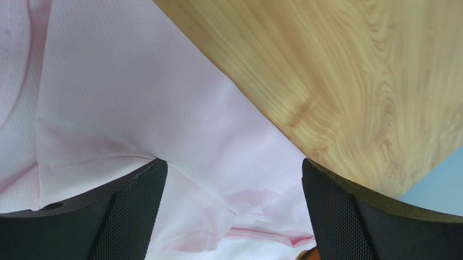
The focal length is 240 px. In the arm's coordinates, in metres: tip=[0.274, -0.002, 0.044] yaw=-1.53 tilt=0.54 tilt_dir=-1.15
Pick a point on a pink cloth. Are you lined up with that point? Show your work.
Pink cloth: pixel (118, 99)
Where the gripper would land: (209, 130)
Offset right in the picture ≈ -0.052 m
Offset up in the picture ≈ 0.042 m
Picture right, in the arm's axes = (cos(yaw), sin(yaw)) = (cos(-1.53), sin(-1.53)) = (0.041, -0.999)
Picture up, in the arm's axes = (-sin(yaw), cos(yaw)) = (0.999, 0.041)
Move = offset right * picture right + offset up * picture up = -0.052 * (0.041, -0.999) + 0.042 * (0.999, 0.041) = (0.040, 0.054) m
New position = tip + move = (0.274, -0.002) + (0.040, 0.054) = (0.314, 0.052) m
Distance to move = sqrt(0.040^2 + 0.054^2) = 0.067 m
Lined up (within 0.02 m)? 0.067 >= 0.02, so no
